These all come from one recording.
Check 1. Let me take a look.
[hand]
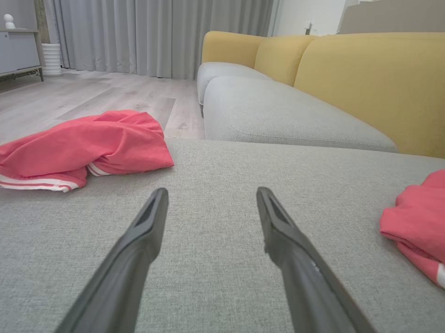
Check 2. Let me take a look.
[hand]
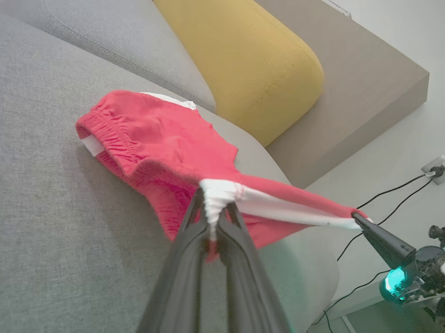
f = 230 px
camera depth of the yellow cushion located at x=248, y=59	829 mm.
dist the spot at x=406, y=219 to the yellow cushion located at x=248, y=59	884 mm.
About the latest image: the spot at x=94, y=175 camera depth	188 mm.
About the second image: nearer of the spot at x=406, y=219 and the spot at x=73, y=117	The spot at x=73, y=117.
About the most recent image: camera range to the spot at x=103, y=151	195 mm.
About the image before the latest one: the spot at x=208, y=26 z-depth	3288 mm.
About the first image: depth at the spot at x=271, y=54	2135 mm.
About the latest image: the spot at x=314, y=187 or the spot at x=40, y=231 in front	The spot at x=40, y=231.
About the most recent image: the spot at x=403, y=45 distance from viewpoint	1032 mm.
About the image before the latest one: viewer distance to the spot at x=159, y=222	87 mm.
